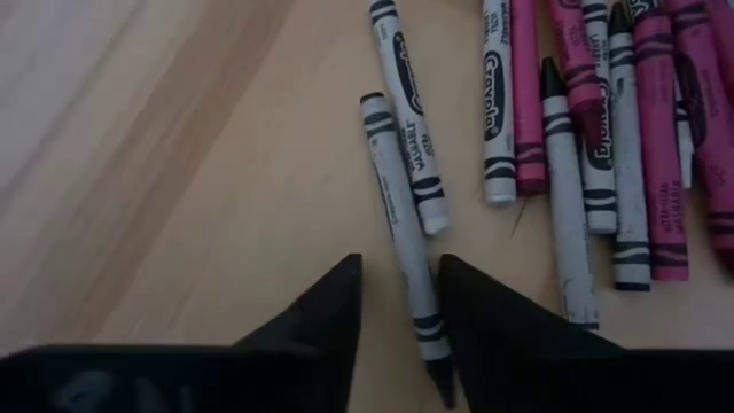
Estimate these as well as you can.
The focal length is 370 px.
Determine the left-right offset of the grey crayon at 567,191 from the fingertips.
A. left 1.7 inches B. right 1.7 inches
B
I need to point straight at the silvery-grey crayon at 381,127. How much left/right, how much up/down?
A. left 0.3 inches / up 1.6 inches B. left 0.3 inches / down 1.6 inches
A
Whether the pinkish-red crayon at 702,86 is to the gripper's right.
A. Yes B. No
A
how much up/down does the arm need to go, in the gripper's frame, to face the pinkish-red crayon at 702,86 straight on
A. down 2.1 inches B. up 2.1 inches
B
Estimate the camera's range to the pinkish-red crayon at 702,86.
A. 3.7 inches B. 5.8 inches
A
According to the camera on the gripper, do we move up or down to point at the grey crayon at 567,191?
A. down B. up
B
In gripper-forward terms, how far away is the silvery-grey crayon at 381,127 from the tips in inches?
0.3 inches
